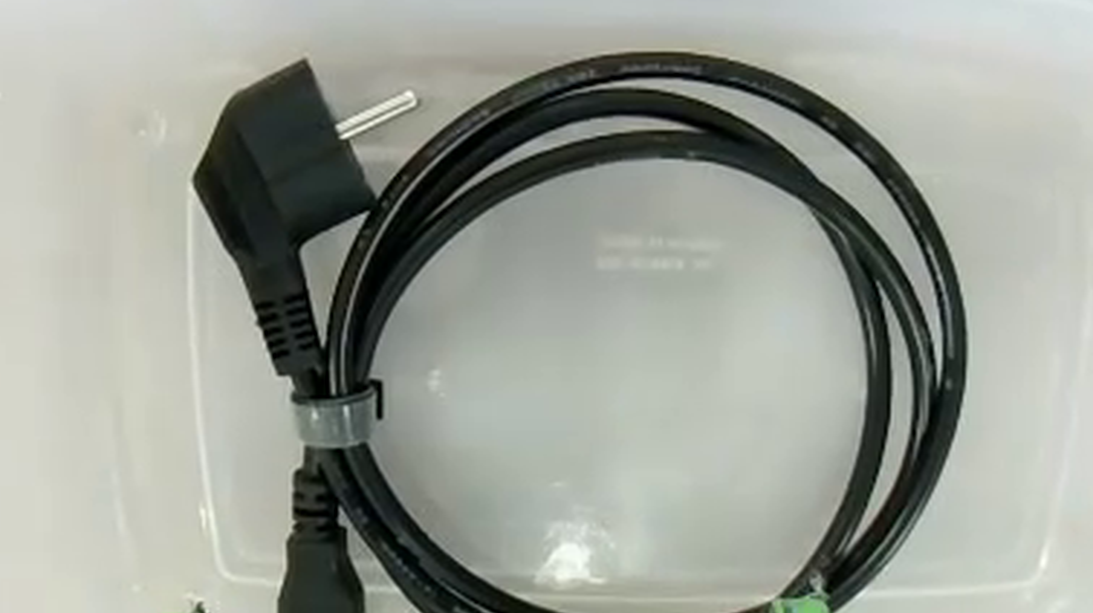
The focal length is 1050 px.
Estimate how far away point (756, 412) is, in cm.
26.2
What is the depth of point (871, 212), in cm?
24.3
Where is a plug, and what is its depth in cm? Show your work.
Position in the image: (319, 597)
Opposite edges: (281, 586), (359, 580)
Size in the image = √((359 − 281)² + (586 − 580)²) = 78 px
Actual size ≈ 2.0 cm
Depth = focal length × actual size ÷ size in the image = 1050 × 2.0 ÷ 78 = 26.9 cm
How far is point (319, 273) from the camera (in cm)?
24.8
